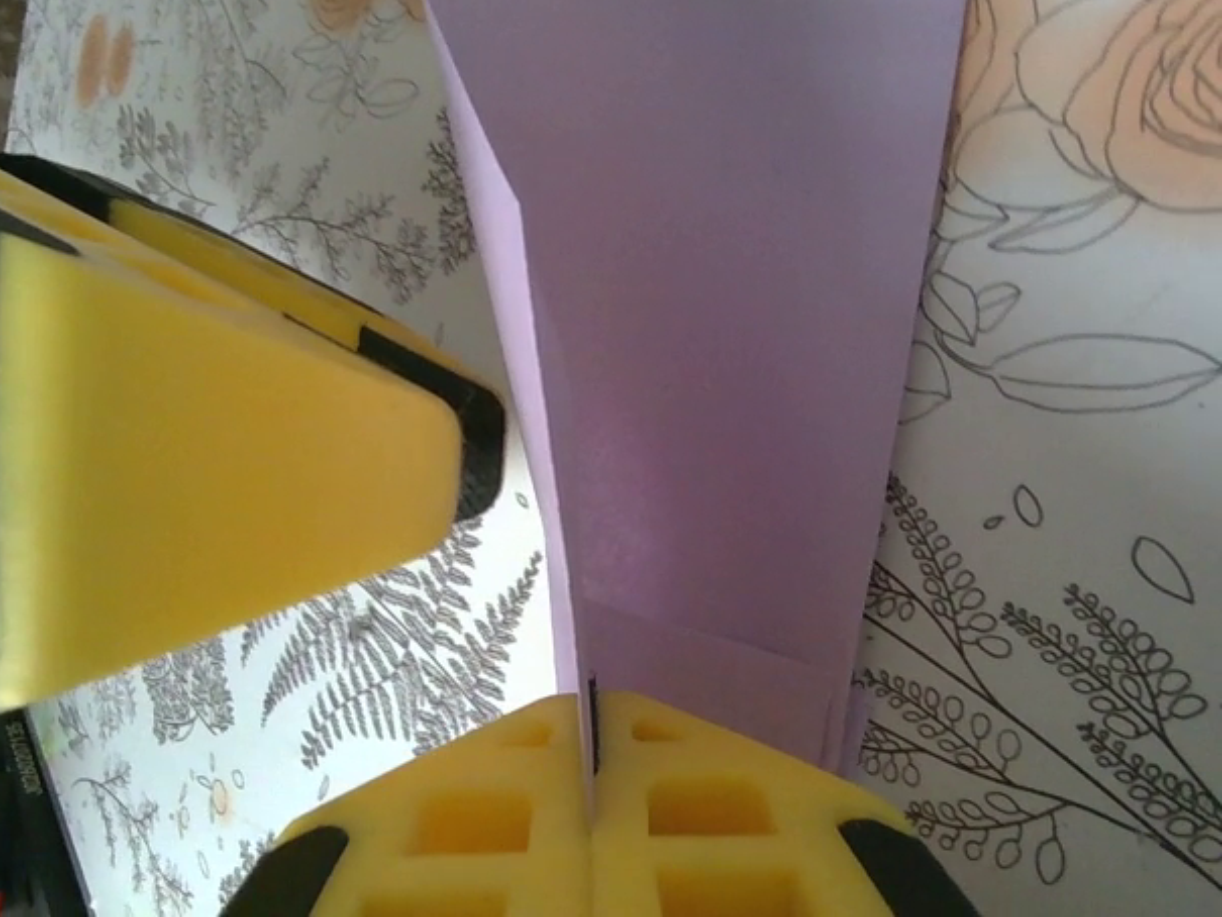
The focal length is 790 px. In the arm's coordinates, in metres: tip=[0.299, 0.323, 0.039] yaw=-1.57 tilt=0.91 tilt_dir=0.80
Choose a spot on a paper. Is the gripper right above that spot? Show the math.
Paper: pixel (718, 352)
Going straight down, the gripper lands at: (678, 708)
Error right in the image ≈ 0.007 m
Error up in the image ≈ 0.048 m
Image right, in the arm's axes = (cos(yaw), sin(yaw)) = (cos(-1.57), sin(-1.57)) = (0.001, -1.000)
Image up, in the arm's axes = (-sin(yaw), cos(yaw)) = (1.000, 0.001)
Move = error right × image right + error up × image up = 0.007 × (0.001, -1.000) + 0.048 × (1.000, 0.001) = (0.048, -0.007) m
New position = tip + move = (0.299, 0.323) + (0.048, -0.007) = (0.347, 0.316) m
Distance to move = √(0.048² + (-0.007)²) = 0.049 m
Lined up (within 0.02 m)? 0.049 ≥ 0.02, so no
